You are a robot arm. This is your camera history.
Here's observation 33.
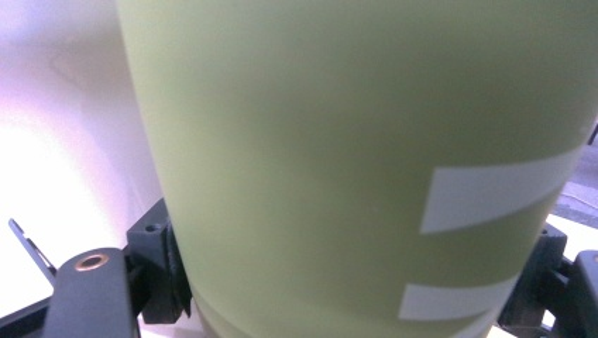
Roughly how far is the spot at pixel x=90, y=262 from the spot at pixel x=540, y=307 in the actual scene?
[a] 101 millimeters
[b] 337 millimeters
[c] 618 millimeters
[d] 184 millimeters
[a] 101 millimeters

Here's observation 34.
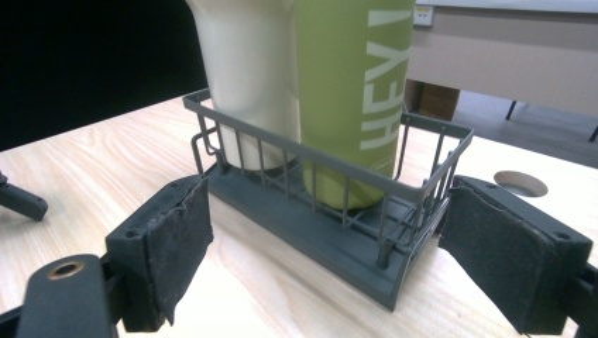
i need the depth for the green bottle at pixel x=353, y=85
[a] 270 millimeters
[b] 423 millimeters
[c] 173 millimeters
[c] 173 millimeters

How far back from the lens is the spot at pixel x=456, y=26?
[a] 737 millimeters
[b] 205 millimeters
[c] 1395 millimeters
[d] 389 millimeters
[c] 1395 millimeters

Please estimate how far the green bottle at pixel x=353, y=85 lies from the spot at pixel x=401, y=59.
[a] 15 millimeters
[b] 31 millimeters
[b] 31 millimeters

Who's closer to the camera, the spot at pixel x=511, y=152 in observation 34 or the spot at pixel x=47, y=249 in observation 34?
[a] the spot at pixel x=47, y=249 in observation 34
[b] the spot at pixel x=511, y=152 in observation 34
[a] the spot at pixel x=47, y=249 in observation 34

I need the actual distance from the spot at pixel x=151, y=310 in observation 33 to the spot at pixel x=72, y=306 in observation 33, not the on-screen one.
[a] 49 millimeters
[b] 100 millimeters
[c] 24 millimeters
[c] 24 millimeters

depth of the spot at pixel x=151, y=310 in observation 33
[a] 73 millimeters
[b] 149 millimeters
[a] 73 millimeters

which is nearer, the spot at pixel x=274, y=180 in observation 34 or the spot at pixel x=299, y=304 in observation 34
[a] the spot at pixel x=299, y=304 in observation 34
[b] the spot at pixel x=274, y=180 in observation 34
[a] the spot at pixel x=299, y=304 in observation 34

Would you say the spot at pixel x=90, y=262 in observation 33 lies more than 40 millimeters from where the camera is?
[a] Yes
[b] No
[a] Yes

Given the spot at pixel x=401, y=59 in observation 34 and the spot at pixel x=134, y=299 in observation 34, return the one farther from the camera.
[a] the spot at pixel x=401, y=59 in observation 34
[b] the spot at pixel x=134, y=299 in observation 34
[a] the spot at pixel x=401, y=59 in observation 34

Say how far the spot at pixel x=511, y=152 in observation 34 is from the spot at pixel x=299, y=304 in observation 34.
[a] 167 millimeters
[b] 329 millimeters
[b] 329 millimeters

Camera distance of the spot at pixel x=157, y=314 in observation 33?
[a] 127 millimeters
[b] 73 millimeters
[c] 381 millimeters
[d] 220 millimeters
[b] 73 millimeters

